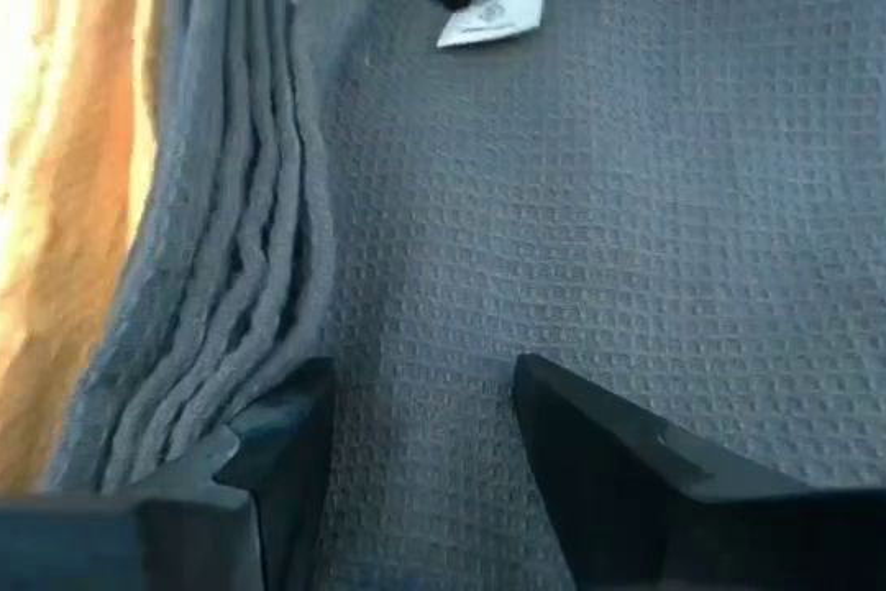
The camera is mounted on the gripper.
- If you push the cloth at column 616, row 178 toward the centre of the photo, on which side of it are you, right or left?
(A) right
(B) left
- A
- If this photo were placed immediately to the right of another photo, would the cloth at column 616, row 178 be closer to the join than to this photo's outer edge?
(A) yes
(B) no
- B
